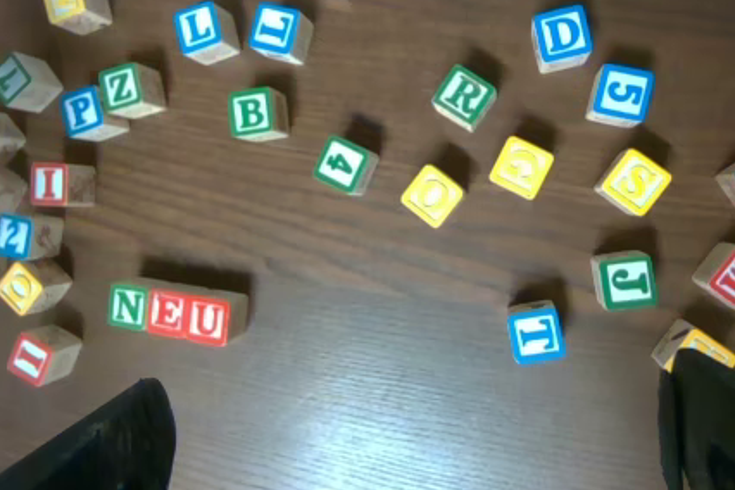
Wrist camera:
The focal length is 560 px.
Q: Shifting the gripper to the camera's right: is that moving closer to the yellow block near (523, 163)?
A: yes
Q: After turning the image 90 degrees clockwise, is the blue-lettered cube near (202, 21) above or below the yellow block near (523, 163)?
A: above
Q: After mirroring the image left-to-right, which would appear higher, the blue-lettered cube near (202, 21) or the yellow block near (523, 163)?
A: the blue-lettered cube
